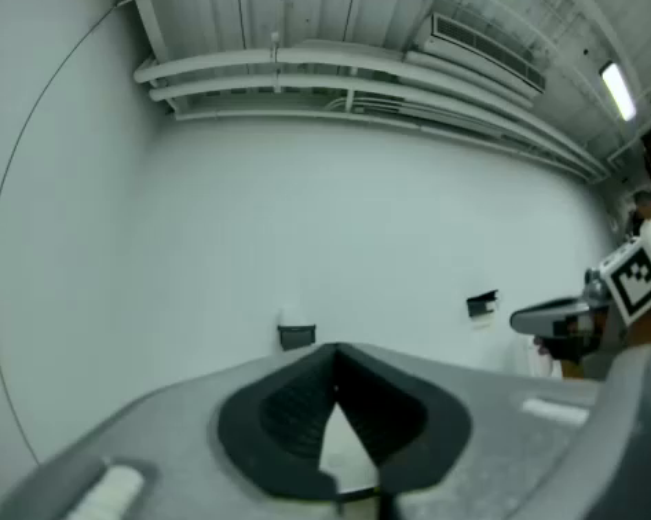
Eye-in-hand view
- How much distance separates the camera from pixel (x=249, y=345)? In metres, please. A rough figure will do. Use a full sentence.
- Pixel (x=249, y=345) has a depth from the camera of 1.09 metres.
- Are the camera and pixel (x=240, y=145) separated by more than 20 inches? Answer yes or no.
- yes
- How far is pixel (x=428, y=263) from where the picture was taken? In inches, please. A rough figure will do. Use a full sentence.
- From the lens, pixel (x=428, y=263) is about 54 inches away.
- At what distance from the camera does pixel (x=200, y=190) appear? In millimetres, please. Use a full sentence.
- Pixel (x=200, y=190) sits 1282 millimetres from the camera.
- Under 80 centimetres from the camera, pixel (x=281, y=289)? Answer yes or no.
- no
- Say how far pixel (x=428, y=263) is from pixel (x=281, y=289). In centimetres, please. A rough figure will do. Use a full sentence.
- Measured point to point, pixel (x=428, y=263) and pixel (x=281, y=289) are 100 centimetres apart.
